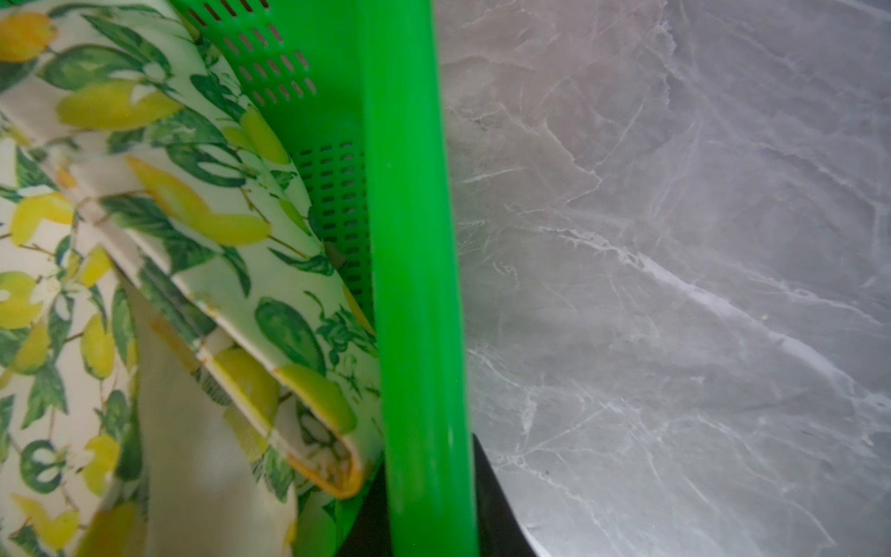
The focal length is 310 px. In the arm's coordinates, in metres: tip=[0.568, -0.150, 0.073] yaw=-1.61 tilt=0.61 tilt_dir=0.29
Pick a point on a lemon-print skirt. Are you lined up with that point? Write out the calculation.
Lemon-print skirt: pixel (144, 242)
Where the gripper would land, going straight down: (457, 401)
Gap right in the image ≈ -0.058 m
Gap up in the image ≈ 0.056 m
Image right, in the arm's axes = (cos(yaw), sin(yaw)) = (cos(-1.61), sin(-1.61)) = (-0.039, -0.999)
Image up, in the arm's axes = (-sin(yaw), cos(yaw)) = (0.999, -0.039)
Move = gap right × image right + gap up × image up = -0.058 × (-0.039, -0.999) + 0.056 × (0.999, -0.039) = (0.058, 0.056) m
New position = tip + move = (0.568, -0.150) + (0.058, 0.056) = (0.626, -0.094) m
Length of the move = √(0.058² + 0.056²) = 0.081 m
Lined up (within 0.02 m)? 0.081 ≥ 0.02, so no
